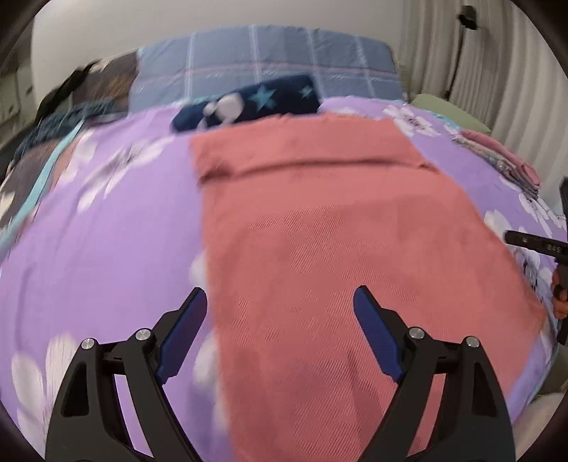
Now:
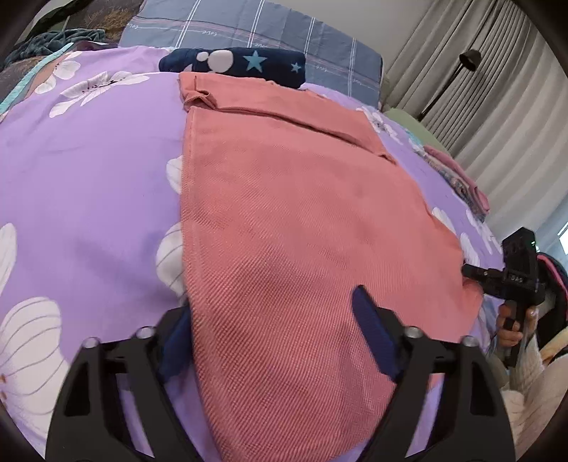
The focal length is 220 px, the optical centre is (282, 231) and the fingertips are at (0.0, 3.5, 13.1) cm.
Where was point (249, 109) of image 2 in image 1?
[267, 163]
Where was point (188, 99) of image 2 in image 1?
[200, 175]
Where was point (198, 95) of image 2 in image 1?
[210, 167]
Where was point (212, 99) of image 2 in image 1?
[227, 164]
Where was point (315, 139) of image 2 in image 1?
[345, 176]
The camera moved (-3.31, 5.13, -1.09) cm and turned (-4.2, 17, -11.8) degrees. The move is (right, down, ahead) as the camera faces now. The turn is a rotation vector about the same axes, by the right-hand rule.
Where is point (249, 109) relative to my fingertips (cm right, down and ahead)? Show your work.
Match in image 1: (267, 163)
Lens distortion: too large to triangulate
Depth by eye ~ 25.9 cm
Right of the camera ~ -4.5 cm
Down from the camera ~ -16.3 cm
Offset = (right, down, depth) - fingertips = (-4.5, -16.3, 25.9) - (0.0, 3.5, 13.1) = (-4.5, -19.8, 12.8) cm
Between the fingers? no
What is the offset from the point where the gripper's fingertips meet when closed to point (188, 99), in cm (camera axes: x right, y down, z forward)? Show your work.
Match in image 1: (200, 175)
Lens distortion: too large to triangulate
Depth by eye ~ 21.6 cm
Right of the camera ~ -11.6 cm
Down from the camera ~ -16.2 cm
Offset = (right, down, depth) - fingertips = (-11.6, -16.2, 21.6) - (0.0, 3.5, 13.1) = (-11.6, -19.7, 8.5) cm
Between the fingers? no
